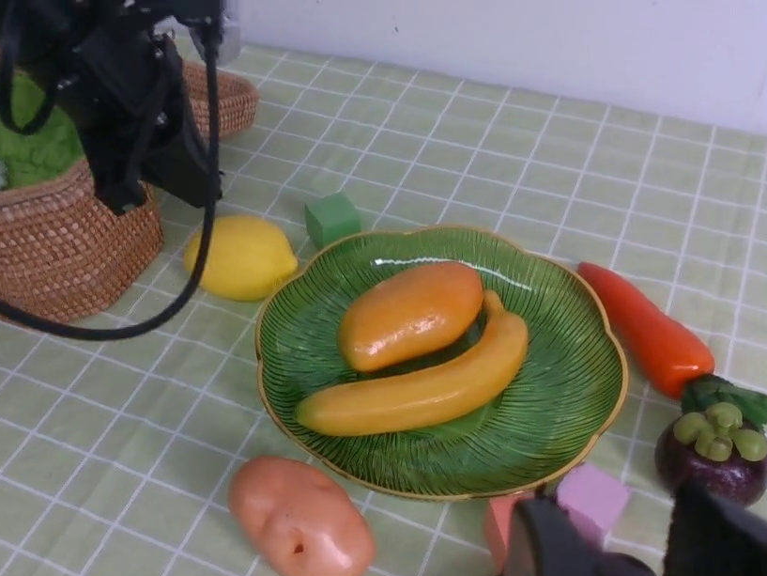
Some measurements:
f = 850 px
Tell me the width of the green plate seen at [503, 449] in the real world. Report lengths in millimeters. Tell me briefly.

Maybe 248 millimeters.

Distance between the woven basket seen at [57, 255] and the lemon seen at [253, 261] please
Report lengths in millimeters. Tell me briefly.

143 millimeters

the depth at the green plate seen at [503, 449] in millimeters? Answer in a sentence.

It's about 574 millimeters away.

